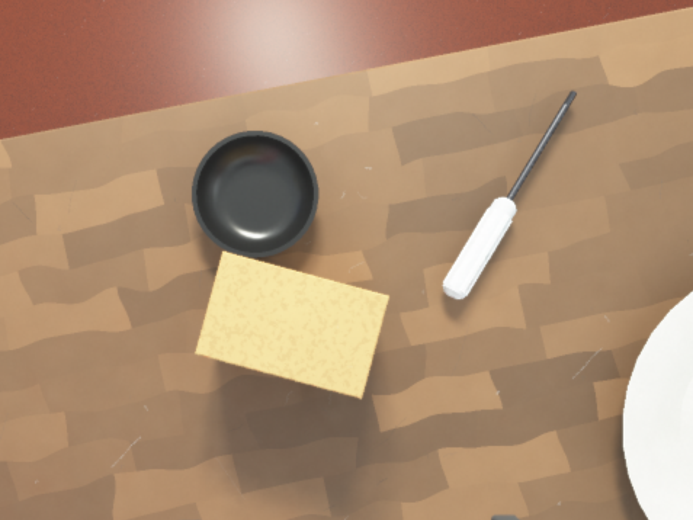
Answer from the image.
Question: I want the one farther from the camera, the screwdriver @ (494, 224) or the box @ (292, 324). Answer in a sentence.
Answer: Comparing how far the screwdriver @ (494, 224) and the box @ (292, 324) are from the camera, the farther is the screwdriver.

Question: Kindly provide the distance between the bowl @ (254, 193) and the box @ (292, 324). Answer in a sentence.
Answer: A straight line from the bowl @ (254, 193) to the box @ (292, 324) would be 10.6 centimeters long.

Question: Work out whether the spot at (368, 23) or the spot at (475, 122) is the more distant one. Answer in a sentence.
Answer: Checking the spot at (368, 23) against the spot at (475, 122), the farther from the camera turns out to be the spot at (368, 23).

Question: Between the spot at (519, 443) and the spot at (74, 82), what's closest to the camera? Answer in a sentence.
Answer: Comparing how far the spot at (519, 443) and the spot at (74, 82) are from the camera, the nearer is the spot at (519, 443).

